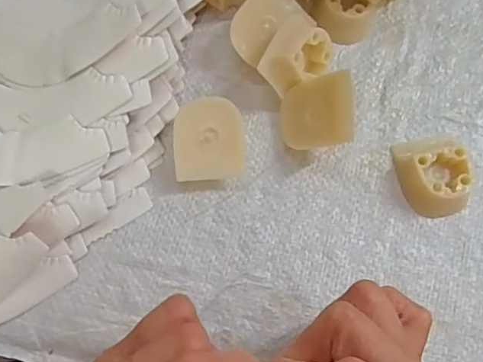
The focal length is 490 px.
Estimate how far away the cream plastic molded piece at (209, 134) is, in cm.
28.3
